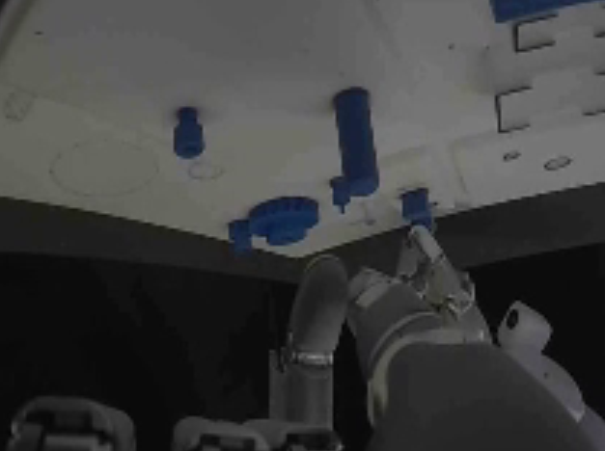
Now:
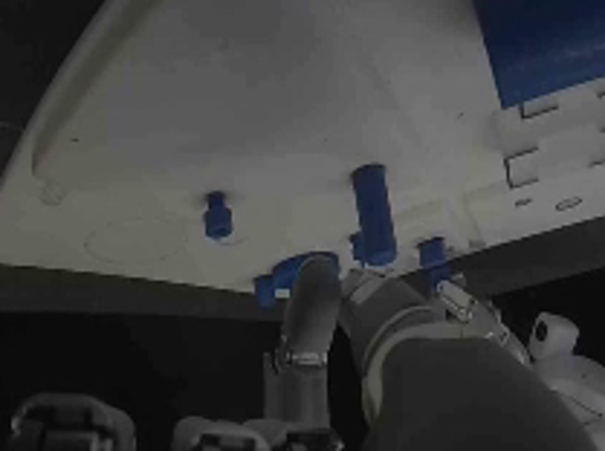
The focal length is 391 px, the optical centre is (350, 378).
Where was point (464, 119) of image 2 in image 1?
[455, 52]
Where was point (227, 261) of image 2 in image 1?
[200, 200]
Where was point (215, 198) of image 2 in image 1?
[187, 114]
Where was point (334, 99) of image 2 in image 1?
[317, 5]
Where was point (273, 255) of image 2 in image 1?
[250, 198]
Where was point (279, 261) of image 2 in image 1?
[256, 204]
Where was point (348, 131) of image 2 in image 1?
[332, 45]
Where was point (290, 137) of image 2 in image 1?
[269, 46]
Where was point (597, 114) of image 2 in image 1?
[594, 55]
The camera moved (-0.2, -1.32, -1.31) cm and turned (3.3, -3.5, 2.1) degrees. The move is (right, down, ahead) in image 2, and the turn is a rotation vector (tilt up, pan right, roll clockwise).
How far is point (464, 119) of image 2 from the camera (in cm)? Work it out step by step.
Same point in image 1: (455, 52)
Lens distortion: too large to triangulate
Depth: about 17.0 cm
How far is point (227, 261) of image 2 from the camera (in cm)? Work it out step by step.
Same point in image 1: (200, 200)
Lens distortion: too large to triangulate
Depth: about 28.6 cm
